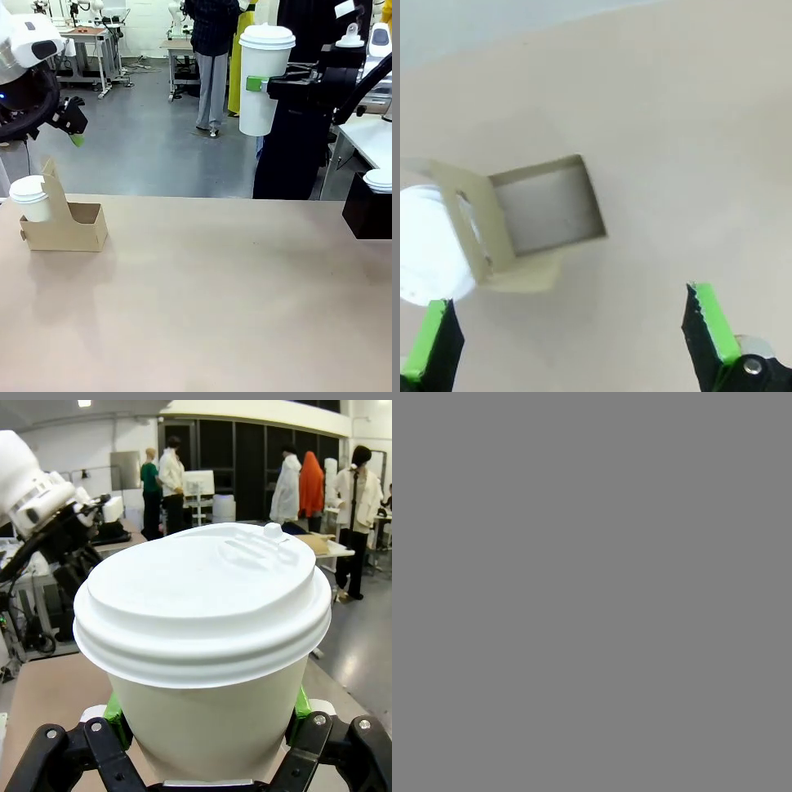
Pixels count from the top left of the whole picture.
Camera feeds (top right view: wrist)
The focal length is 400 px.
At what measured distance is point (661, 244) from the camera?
449 millimetres

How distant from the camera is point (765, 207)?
0.451 metres

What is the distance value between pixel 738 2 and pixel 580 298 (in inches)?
16.85

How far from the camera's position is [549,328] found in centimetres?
44.1

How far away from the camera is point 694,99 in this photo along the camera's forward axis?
1.513 feet

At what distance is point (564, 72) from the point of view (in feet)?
1.519

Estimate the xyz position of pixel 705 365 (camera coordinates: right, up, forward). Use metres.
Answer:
(0.033, -0.051, 0.111)

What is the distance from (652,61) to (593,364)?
14.37 inches

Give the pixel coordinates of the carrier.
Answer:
[481, 240]

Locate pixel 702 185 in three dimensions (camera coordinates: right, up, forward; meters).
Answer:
(0.124, 0.012, 0.454)

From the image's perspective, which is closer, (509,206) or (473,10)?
(509,206)

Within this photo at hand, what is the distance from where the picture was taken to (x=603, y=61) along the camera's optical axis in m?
0.464

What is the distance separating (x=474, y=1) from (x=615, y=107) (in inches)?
48.77

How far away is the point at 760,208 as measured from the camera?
17.76 inches

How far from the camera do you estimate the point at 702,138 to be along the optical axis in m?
0.458

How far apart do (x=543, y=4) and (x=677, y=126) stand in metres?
1.154

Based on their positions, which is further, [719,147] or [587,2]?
[587,2]
